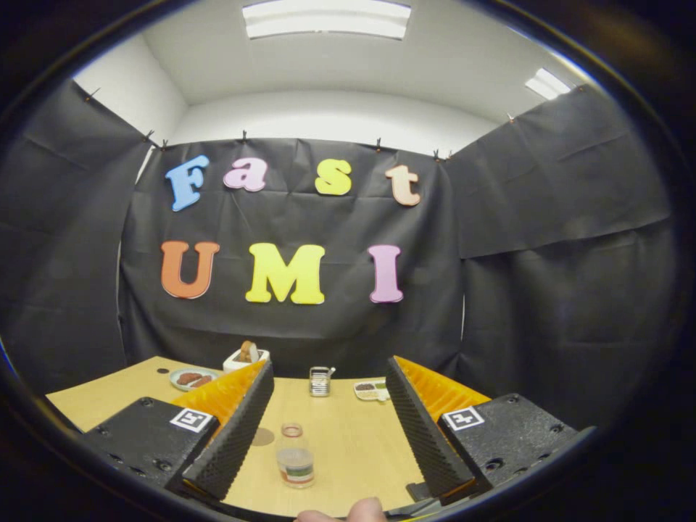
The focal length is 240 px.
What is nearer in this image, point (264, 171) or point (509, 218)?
point (509, 218)

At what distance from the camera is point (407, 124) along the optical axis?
150.6 cm

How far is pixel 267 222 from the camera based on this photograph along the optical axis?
107.6 cm

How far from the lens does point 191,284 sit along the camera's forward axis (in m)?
0.945

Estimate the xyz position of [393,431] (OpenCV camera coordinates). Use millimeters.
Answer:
(134, 512, 462)

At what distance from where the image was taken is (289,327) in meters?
0.948

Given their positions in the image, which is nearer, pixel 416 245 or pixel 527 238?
pixel 527 238

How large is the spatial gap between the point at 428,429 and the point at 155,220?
4.857 feet

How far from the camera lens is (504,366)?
2.521ft

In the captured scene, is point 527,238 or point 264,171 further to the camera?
point 264,171

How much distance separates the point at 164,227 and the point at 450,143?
2013mm

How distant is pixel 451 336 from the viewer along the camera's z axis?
3.440ft

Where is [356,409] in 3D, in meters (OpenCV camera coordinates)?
(0.036, 0.512, 0.588)

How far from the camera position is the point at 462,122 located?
1617mm

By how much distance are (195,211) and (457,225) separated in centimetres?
141.2

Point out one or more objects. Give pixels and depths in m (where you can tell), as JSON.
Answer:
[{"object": "round brown coaster", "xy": [262, 436], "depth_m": 0.403}, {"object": "small white dish", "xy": [370, 390], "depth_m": 0.707}, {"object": "metallic cup", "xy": [320, 381], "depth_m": 0.706}, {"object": "small clear bottle", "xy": [294, 457]}, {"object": "wooden table", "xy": [358, 443], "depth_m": 0.415}, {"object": "person", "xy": [358, 512]}]

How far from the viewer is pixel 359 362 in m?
0.956

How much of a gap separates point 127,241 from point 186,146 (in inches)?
32.13
